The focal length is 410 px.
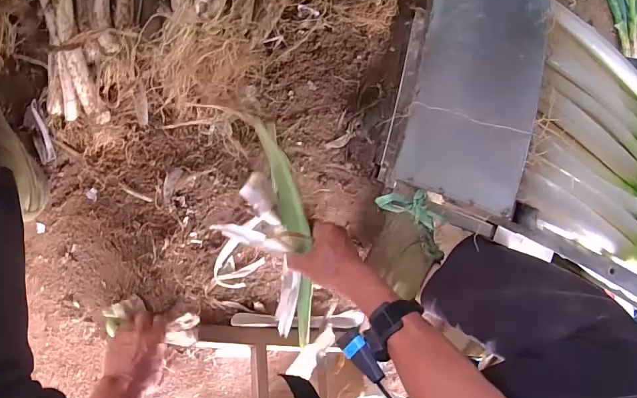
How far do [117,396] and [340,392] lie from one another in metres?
0.508

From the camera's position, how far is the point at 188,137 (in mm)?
517

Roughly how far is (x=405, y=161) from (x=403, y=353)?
0.203 meters

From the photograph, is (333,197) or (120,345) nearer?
(120,345)

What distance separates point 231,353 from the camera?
0.637 m

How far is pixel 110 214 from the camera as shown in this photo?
497 mm

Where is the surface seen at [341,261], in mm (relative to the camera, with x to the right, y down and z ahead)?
(28, 73, 484)

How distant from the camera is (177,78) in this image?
413mm

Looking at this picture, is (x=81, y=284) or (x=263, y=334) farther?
(x=263, y=334)

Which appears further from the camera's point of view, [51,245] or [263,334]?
[263,334]

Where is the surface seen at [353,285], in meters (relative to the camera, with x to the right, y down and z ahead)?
(0.042, 0.098, 0.467)

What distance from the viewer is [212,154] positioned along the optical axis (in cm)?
53.8

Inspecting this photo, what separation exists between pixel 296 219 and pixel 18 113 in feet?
1.253

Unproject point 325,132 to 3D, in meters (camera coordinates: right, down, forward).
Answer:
(0.013, -0.100, 0.618)

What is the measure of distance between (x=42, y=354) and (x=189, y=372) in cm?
24.9

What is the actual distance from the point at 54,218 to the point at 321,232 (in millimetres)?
355

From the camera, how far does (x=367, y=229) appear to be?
0.704 meters

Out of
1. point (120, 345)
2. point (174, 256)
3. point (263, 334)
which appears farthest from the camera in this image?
point (263, 334)

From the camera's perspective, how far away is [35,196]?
0.409 m

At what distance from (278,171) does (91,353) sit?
1.295 ft

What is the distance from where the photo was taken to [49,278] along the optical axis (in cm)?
47.4

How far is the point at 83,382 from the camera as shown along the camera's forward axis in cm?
52.5

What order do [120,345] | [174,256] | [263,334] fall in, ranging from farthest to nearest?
[263,334]
[174,256]
[120,345]
